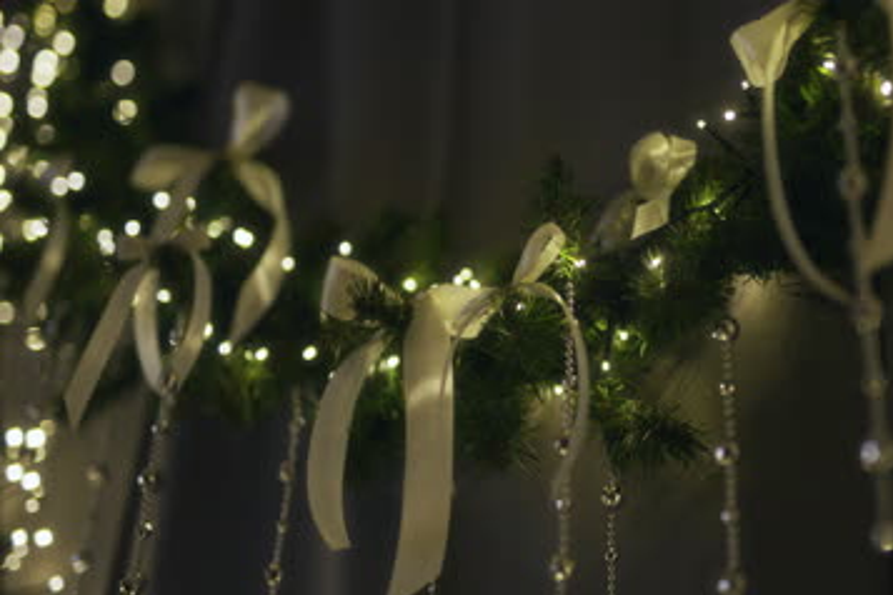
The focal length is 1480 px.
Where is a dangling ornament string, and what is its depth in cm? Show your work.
Position in the image: (869, 321)
Opposite edges: (839, 26), (889, 551)
Size in the image = sqrt((889 - 839)^2 + (551 - 26)^2) = 527 px
Real size ≈ 25.8 cm
Depth = focal length * real size / size in the image = 1480 * 25.8 / 527 = 72.5 cm
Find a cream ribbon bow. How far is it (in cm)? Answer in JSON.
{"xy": [423, 408], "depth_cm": 94.2}
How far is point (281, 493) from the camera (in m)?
1.232
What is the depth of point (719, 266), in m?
0.939
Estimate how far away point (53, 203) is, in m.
1.210
